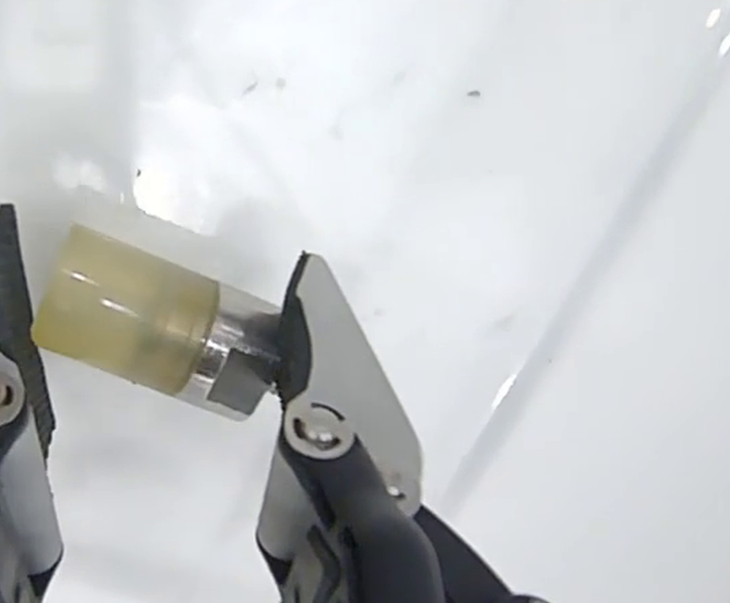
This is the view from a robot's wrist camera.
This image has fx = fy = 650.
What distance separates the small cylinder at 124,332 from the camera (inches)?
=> 4.5 in
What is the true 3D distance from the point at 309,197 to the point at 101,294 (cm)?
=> 5.1 cm
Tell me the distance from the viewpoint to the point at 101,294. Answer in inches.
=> 4.5 in
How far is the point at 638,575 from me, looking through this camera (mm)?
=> 219 mm
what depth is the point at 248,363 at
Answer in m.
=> 0.123 m
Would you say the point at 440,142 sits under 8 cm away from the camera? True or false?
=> False
